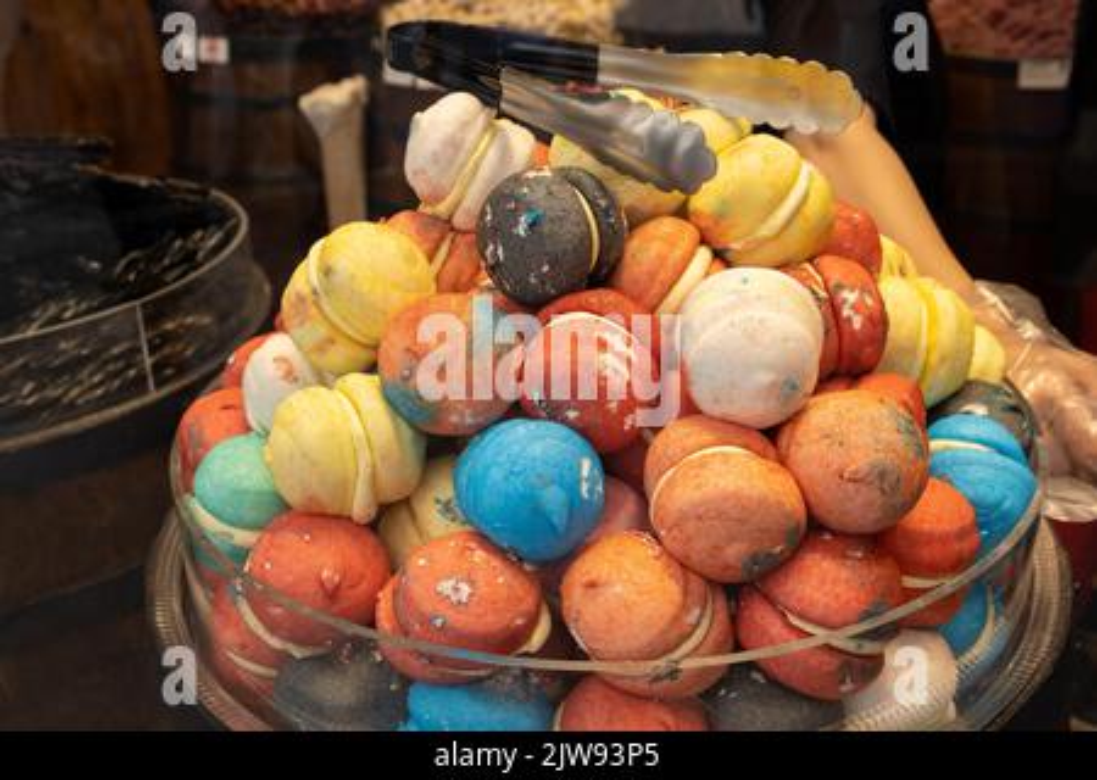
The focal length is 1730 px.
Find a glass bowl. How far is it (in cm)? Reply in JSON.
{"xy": [376, 691], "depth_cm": 55.5}
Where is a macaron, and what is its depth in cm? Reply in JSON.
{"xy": [461, 608], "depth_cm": 53.5}
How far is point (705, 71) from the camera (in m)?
0.620
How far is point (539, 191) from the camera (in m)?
0.576
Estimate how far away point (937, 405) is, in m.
0.640
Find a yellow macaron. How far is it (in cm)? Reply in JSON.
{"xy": [342, 449], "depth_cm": 56.7}
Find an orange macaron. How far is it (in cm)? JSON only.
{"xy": [644, 613], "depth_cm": 52.3}
